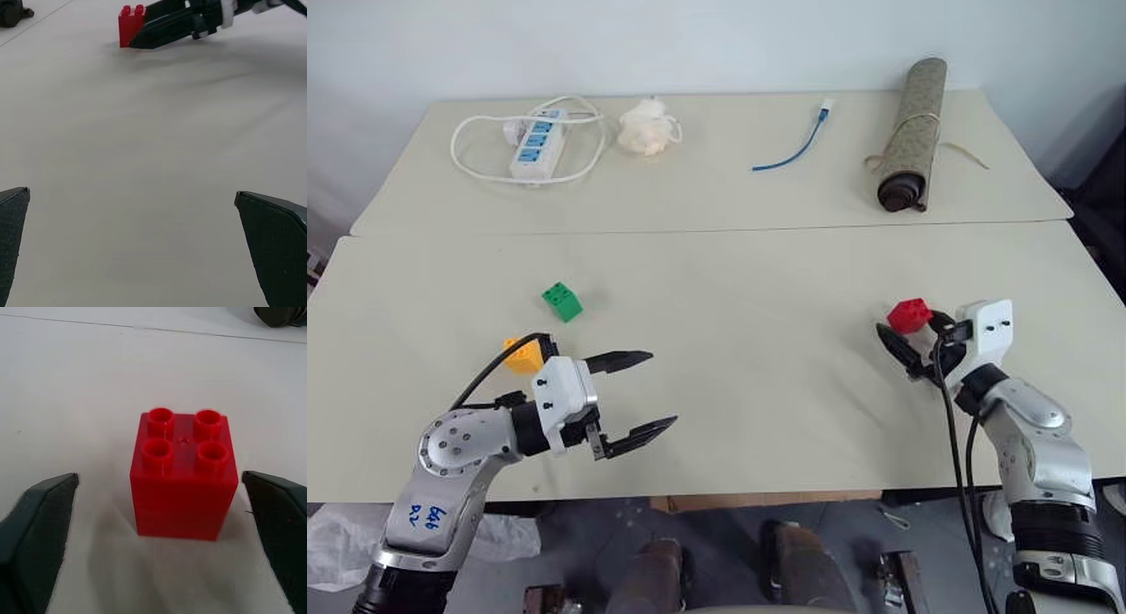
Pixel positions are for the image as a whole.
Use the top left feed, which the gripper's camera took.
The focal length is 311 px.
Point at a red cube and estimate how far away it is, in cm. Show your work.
Location: (131, 25)
Edges: (118, 26), (142, 26)
Size in the image = 142 - 118 = 24 px
Actual size ≈ 3.0 cm
Distance from the camera = focal length * actual size / size in the image = 311 * 3.0 / 24 = 38.9 cm
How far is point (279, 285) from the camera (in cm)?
7.6
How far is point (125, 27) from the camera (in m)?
0.369
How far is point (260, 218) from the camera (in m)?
0.086
